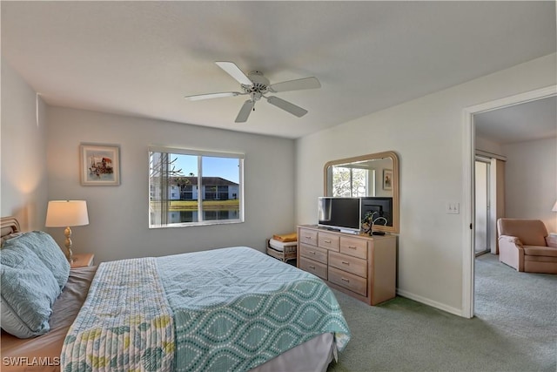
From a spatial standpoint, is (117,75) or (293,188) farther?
(293,188)

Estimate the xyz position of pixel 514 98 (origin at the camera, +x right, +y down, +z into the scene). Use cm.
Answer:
(215, -80, 227)

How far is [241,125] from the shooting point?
408 centimetres

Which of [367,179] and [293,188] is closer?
[367,179]

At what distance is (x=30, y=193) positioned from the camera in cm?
260

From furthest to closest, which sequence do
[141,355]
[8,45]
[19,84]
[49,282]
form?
[19,84] > [8,45] > [49,282] > [141,355]

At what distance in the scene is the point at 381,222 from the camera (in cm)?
341

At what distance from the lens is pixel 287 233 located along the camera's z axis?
505cm

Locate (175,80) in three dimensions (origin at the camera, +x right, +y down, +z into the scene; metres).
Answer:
(-1.03, -1.05, 2.49)

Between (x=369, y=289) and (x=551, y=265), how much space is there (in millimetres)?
3383

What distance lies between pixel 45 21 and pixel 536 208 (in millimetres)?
7709

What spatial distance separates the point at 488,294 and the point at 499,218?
2986 millimetres

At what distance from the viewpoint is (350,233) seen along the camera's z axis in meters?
3.40

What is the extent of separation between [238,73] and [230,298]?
1570 mm

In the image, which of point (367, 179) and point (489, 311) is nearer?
point (489, 311)

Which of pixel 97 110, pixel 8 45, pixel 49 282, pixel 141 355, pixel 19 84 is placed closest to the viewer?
pixel 141 355

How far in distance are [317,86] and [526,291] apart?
387cm

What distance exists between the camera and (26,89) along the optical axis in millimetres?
2510

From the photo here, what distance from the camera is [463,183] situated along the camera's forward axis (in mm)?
2604

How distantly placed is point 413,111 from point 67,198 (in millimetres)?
4575

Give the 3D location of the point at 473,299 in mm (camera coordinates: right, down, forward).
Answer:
(2011, 1170, 2570)

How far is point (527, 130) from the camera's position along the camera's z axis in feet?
14.3

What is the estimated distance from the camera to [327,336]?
6.00ft
